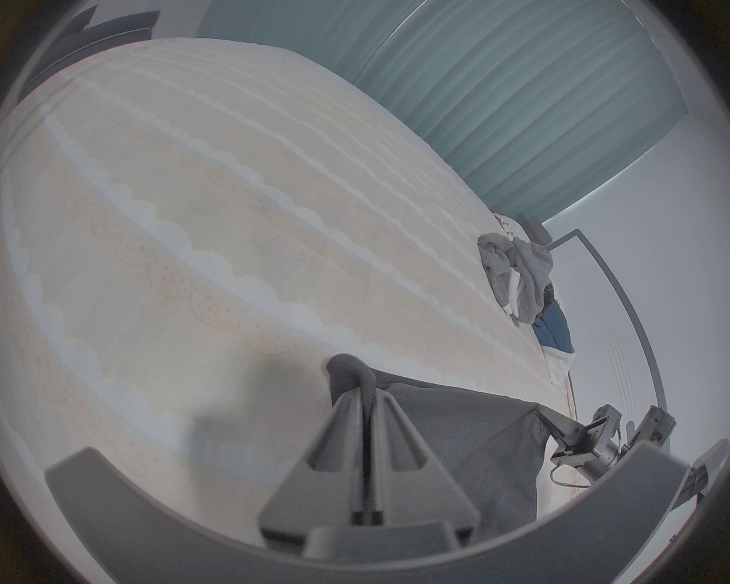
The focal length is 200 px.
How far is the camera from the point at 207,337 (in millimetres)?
78

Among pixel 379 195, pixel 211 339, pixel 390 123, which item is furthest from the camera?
pixel 390 123

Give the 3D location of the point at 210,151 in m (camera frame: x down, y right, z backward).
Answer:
(-0.112, -0.123, -0.113)

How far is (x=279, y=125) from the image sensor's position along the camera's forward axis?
0.586 ft

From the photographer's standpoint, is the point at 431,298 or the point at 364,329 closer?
the point at 364,329

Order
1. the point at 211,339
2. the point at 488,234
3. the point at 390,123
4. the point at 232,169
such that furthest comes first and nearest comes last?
the point at 390,123
the point at 488,234
the point at 232,169
the point at 211,339

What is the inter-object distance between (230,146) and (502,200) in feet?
5.545

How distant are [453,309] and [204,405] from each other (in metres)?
0.226

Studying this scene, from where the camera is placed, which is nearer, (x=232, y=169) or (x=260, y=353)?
(x=260, y=353)

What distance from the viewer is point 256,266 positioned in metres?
0.106

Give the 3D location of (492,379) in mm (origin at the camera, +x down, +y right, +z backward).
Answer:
(105, 153, -204)

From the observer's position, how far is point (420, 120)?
1000 mm

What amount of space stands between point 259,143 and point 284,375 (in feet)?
0.656

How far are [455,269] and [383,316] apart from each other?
0.557 ft

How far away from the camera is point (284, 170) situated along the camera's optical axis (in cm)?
15.1

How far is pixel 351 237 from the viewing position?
16.3cm

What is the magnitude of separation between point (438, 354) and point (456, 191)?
0.603m

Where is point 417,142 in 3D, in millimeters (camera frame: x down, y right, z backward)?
(-582, 206, -651)

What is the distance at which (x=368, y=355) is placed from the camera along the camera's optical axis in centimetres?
12.4

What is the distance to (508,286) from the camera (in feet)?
1.158

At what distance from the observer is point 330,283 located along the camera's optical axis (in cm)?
13.2

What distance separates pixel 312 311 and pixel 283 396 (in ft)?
0.163

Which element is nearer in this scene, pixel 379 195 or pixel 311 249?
pixel 311 249
